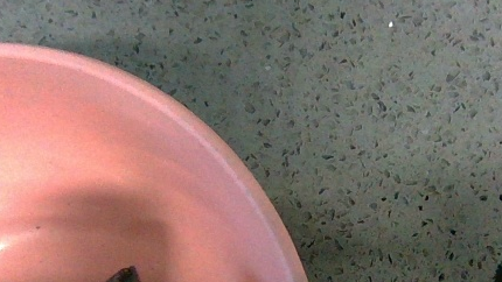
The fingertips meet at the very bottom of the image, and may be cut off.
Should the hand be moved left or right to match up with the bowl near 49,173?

Left

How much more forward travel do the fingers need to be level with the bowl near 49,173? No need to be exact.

3cm

